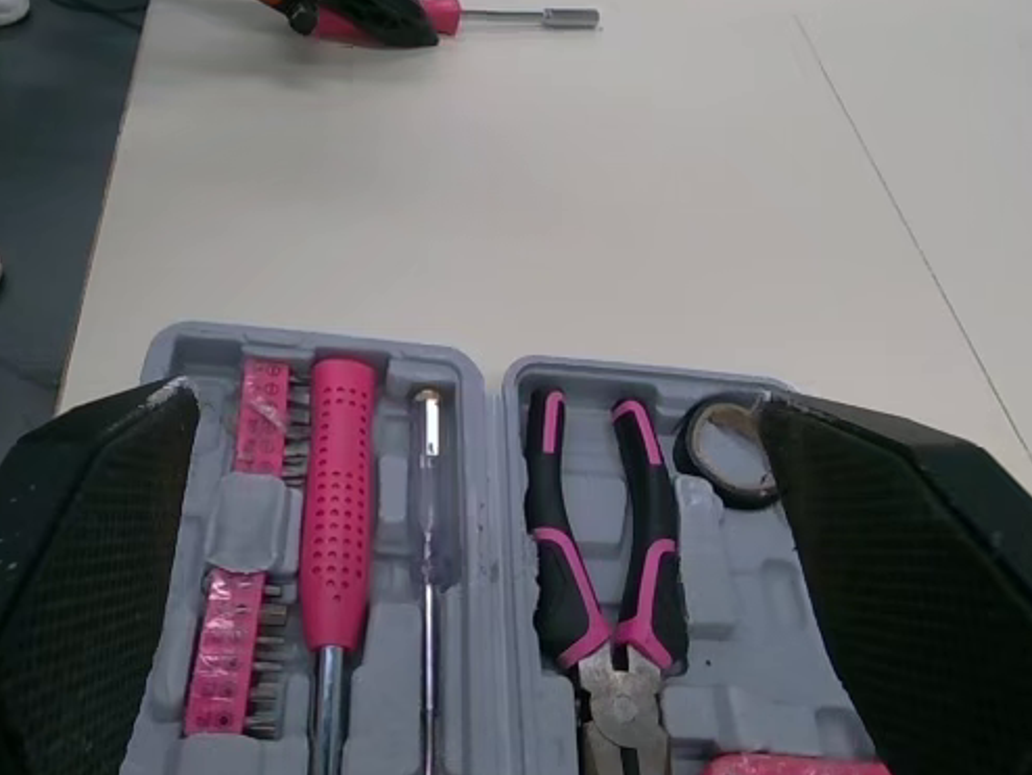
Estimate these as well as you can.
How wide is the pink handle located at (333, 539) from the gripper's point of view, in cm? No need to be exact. 2 centimeters
